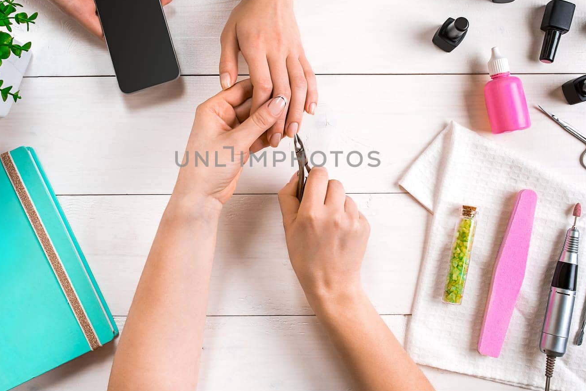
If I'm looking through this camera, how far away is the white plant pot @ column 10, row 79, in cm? 55cm
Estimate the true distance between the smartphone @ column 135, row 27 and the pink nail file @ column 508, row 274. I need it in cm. 47cm
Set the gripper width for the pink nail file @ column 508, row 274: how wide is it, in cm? 3cm
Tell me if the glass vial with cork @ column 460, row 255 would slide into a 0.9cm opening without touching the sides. no
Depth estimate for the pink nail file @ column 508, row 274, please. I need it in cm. 53cm
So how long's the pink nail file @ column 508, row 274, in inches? 7in
